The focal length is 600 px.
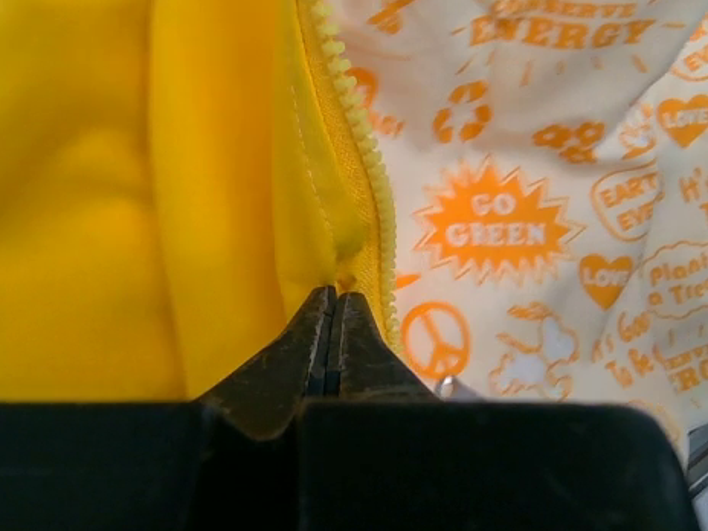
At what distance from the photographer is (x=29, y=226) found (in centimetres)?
18.4

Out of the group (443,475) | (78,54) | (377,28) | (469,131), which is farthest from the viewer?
(469,131)

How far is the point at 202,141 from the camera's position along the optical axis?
7.19 inches

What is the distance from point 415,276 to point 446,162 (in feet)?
0.17

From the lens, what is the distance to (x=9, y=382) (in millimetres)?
190

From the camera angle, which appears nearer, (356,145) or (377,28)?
(356,145)

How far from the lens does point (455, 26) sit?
0.21 meters

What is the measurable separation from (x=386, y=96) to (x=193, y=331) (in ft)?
0.36

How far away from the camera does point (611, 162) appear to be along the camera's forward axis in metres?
0.27

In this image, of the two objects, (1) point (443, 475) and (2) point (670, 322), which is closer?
(1) point (443, 475)

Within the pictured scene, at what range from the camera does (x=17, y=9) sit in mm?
156

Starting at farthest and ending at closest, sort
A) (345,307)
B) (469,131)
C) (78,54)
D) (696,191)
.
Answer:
(696,191)
(469,131)
(78,54)
(345,307)

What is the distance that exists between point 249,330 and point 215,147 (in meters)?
0.06

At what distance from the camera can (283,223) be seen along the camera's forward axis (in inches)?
6.14

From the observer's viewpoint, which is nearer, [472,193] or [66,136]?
[66,136]

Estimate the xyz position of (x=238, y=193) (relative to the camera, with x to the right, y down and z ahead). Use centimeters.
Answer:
(-3.6, -2.3, 18.6)

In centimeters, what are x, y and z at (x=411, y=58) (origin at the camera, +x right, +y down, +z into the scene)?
(2.0, -7.3, 20.9)

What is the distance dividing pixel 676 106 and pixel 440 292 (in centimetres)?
15.2

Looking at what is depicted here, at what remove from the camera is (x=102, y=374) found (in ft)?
0.67

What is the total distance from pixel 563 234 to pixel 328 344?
19.6 cm

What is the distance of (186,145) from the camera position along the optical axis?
0.18m

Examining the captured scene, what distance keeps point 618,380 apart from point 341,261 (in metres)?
0.19

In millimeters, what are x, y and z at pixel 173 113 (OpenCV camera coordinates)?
(-55, -46, 182)
